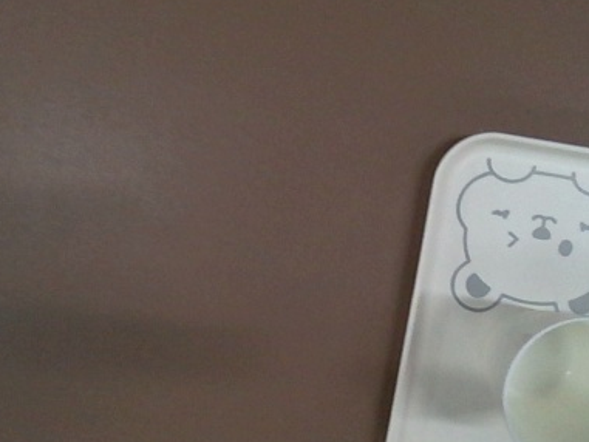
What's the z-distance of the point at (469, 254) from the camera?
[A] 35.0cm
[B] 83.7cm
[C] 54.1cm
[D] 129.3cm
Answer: A
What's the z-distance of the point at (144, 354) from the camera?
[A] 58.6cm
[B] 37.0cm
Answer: B
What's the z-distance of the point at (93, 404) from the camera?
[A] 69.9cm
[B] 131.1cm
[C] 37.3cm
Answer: C
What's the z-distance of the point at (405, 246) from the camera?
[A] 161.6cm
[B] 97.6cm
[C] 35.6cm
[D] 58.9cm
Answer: C
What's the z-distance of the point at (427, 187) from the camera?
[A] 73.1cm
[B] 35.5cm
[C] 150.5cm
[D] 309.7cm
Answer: B
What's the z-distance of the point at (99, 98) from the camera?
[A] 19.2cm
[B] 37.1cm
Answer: B
